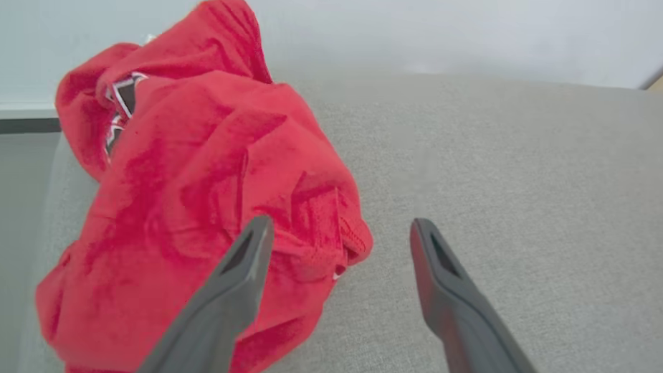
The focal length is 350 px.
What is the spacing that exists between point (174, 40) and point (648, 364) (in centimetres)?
42.9

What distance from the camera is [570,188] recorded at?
37.8 centimetres

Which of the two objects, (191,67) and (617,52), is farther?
(617,52)

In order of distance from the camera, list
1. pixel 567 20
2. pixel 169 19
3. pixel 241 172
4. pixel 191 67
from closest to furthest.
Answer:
1. pixel 241 172
2. pixel 191 67
3. pixel 169 19
4. pixel 567 20

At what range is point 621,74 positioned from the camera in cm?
75.8

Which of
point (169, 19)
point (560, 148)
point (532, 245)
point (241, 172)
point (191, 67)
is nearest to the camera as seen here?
point (241, 172)

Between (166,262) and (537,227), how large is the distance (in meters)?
0.327

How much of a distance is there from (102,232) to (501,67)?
0.748 m

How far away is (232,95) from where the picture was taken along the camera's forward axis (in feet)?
0.634

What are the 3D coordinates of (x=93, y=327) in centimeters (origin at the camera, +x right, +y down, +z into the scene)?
(-10.2, 6.0, 14.7)

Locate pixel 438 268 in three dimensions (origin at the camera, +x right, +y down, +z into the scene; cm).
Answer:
(2.7, 2.1, 8.6)

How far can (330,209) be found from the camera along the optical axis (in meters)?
0.179

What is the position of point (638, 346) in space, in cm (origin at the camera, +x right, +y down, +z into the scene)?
(25.7, 13.3, 26.8)

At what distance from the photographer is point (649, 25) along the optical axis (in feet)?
2.166

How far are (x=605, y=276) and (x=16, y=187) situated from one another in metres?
0.903

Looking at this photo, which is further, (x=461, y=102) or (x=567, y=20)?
(x=567, y=20)

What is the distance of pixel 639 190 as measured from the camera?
0.399m

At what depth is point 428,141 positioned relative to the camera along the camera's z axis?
38.8cm

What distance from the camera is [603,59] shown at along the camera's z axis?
2.350 ft

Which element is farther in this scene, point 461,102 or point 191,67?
point 461,102

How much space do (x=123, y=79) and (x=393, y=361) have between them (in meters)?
0.252

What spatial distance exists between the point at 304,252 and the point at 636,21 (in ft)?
2.792

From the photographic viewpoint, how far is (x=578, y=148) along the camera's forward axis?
431 mm
